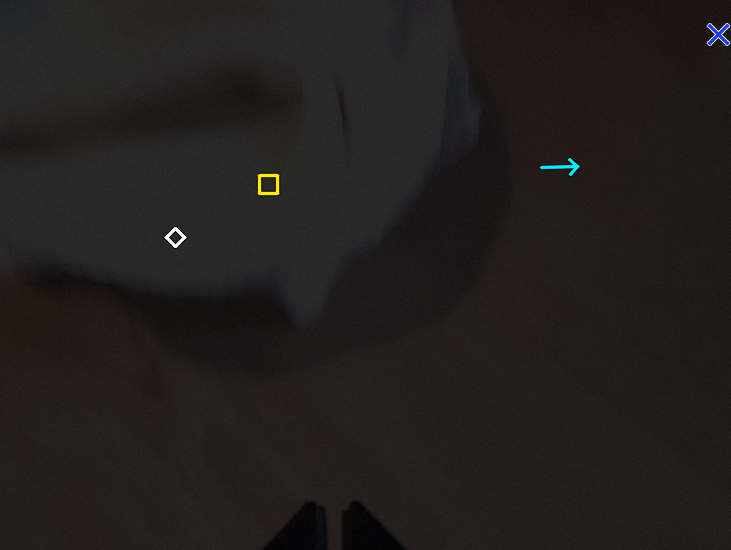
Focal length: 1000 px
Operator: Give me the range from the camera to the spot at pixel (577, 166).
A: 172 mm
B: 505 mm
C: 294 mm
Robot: C
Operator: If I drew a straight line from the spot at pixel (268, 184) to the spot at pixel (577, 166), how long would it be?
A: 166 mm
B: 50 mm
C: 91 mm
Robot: C
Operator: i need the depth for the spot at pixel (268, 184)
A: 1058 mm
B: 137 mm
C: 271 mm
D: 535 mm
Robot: C
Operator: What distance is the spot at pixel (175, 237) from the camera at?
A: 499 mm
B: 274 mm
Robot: B
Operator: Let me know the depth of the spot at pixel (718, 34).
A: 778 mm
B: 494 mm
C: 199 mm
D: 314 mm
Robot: D
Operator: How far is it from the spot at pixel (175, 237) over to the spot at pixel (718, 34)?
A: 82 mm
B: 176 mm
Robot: B
